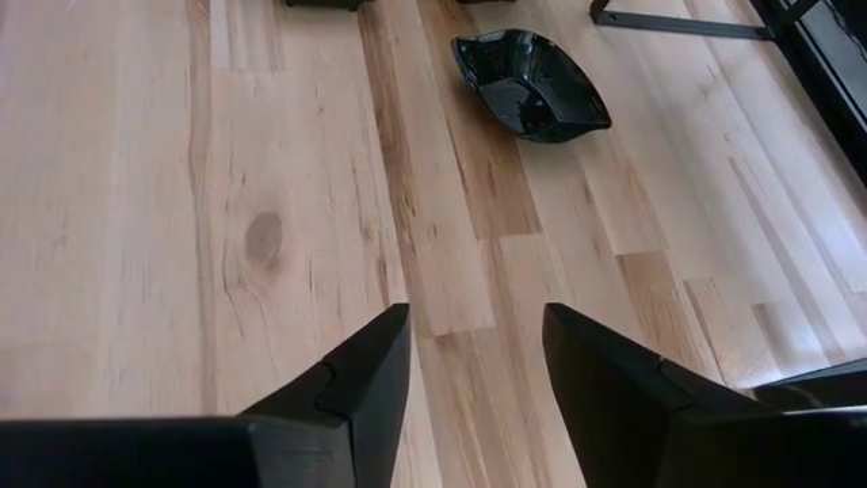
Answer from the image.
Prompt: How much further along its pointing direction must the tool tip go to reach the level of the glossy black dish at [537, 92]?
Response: about 20.0 cm

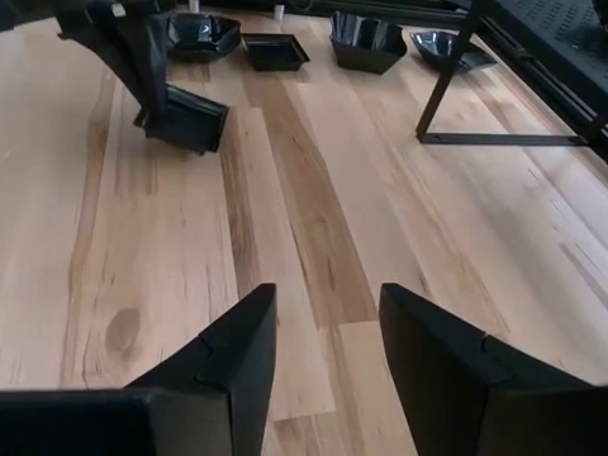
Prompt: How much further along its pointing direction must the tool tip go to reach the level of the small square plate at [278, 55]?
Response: about 38.4 cm

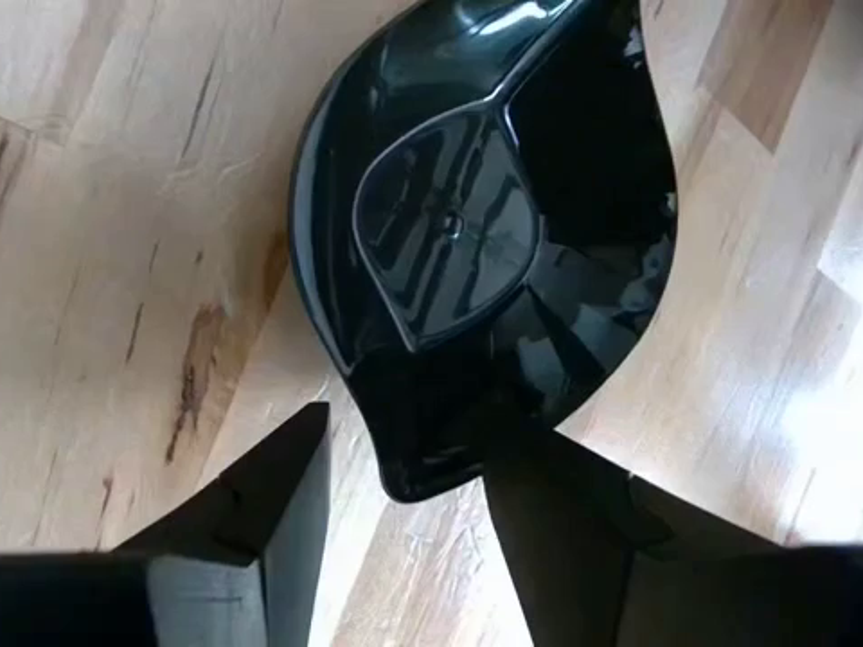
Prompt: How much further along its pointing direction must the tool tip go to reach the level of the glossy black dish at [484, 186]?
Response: about 1.7 cm

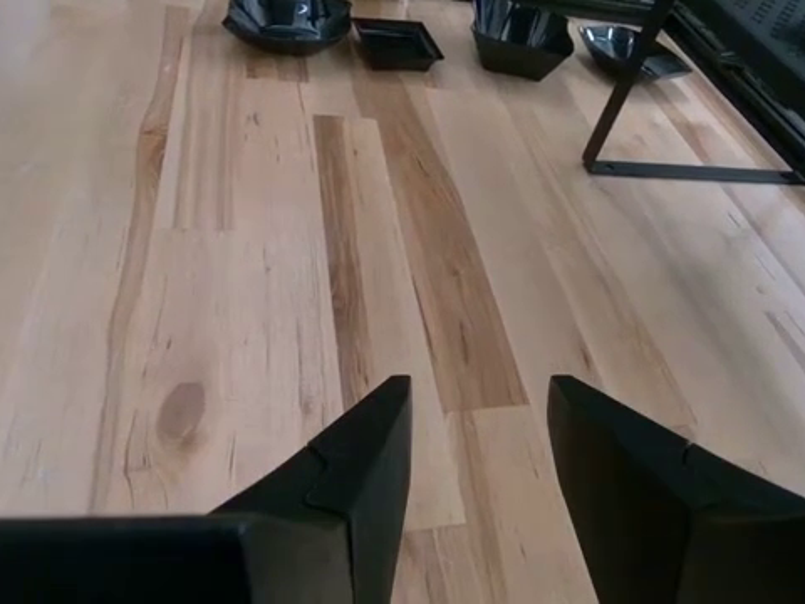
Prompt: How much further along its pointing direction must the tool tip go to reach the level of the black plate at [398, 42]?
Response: about 39.0 cm

